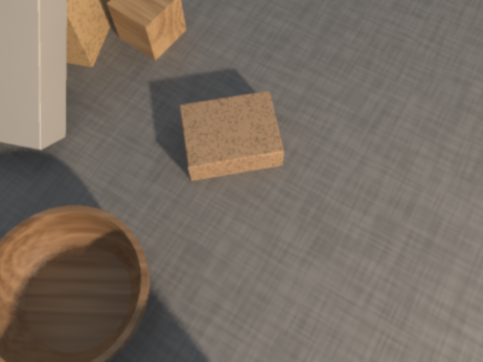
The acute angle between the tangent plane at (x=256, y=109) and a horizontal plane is 0 deg.
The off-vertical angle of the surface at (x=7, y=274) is 23 deg.
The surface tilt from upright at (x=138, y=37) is 0 deg.
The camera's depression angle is 67 deg.
